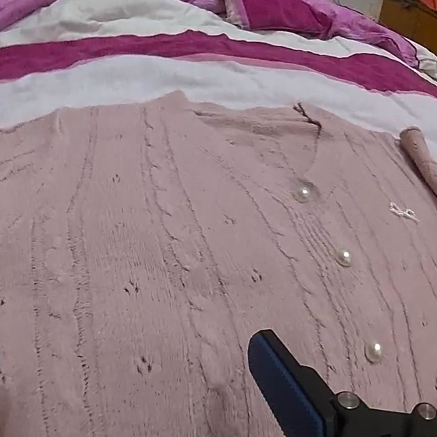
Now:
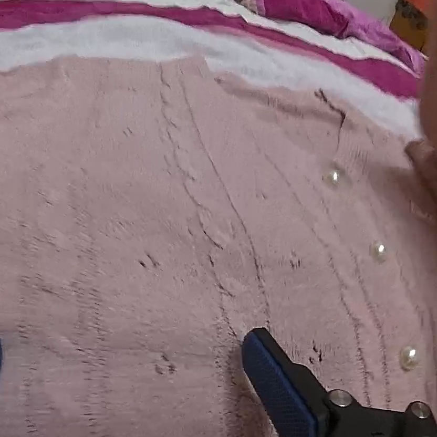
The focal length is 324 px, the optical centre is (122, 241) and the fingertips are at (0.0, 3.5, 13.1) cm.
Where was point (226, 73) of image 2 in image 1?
[205, 104]
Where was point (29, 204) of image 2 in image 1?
[37, 250]
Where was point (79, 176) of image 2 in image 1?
[75, 221]
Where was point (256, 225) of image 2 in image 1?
[222, 248]
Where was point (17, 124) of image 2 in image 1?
[23, 179]
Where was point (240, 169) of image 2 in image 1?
[211, 199]
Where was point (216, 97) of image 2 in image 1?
[194, 131]
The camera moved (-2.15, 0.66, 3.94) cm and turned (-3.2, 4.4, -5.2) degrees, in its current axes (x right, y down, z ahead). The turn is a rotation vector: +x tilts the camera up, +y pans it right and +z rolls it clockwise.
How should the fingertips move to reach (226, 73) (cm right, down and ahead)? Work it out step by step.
Match in image 1: (205, 104)
Lens distortion: too large to triangulate
Depth ≈ 26.8 cm
Right of the camera ≈ 9.9 cm
Down from the camera ≈ -16.0 cm
From the fingertips = (right, down, depth) - fingertips = (9.9, -16.0, 26.8) - (0.0, 3.5, 13.1) = (9.9, -19.5, 13.7) cm
Between the fingers? no
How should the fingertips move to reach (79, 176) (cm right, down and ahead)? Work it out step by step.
Match in image 1: (75, 221)
Lens distortion: small
Without the rotation = (75, 221) rotated by (3.2, -4.4, 5.2) degrees = (52, 197)
Shift in x = 52 - 79 = -27 px
Pixels from centre = 52 - 122 = -70 px
Depth = (focal length * move right - pixels from centre * move ahead) / shift = (324 * (-2.15) - (-70) * 3.94) / (-27) = (-696.6 - (-275.8)) / (-27) = -420.8 / (-27) = 15.6 cm
Right of the camera = (x - centre x) * depth / focal length = (79 - 122) * 15.6 / 324 = -2.1 cm
Down from the camera = (y - centre y) * depth / focal length = (176 - 241) * 15.6 / 324 = -3.1 cm
From the fingertips = (right, down, depth) - fingertips = (-2.1, -3.1, 15.6) - (0.0, 3.5, 13.1) = (-2.1, -6.6, 2.5) cm
Between the fingers? no
